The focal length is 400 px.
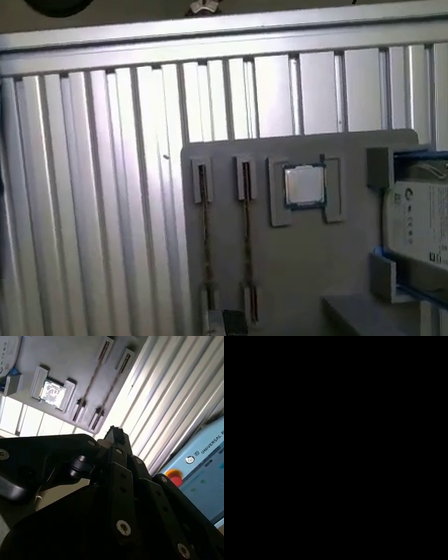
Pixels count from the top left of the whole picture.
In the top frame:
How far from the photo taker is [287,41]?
0.357 meters

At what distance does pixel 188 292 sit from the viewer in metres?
0.350

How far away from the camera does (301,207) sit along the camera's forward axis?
0.344m

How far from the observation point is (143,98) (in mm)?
345

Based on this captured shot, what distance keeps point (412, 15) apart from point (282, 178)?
180 mm

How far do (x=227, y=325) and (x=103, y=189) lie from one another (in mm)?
229

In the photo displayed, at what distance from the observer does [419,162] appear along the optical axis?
0.307m

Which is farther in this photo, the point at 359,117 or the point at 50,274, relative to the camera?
the point at 359,117

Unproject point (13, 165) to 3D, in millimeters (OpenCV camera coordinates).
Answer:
(-182, -3, 332)

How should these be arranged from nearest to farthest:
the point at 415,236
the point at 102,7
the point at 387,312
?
the point at 415,236
the point at 387,312
the point at 102,7

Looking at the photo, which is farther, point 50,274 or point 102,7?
point 102,7

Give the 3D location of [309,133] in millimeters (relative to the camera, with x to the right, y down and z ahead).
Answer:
(74, -29, 359)

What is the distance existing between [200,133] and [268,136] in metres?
0.059

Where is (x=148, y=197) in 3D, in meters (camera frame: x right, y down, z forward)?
(-0.067, 0.026, 0.345)

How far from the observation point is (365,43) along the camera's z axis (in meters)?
0.364

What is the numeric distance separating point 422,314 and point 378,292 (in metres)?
0.064

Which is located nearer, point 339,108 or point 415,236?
point 415,236

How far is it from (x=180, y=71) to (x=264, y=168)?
0.361 ft

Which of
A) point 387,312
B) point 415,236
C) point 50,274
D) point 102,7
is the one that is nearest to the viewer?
point 415,236

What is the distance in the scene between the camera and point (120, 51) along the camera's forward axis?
34.2 cm

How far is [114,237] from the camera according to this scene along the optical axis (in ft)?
1.123

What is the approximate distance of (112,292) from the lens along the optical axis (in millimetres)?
343

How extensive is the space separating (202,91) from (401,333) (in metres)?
0.237
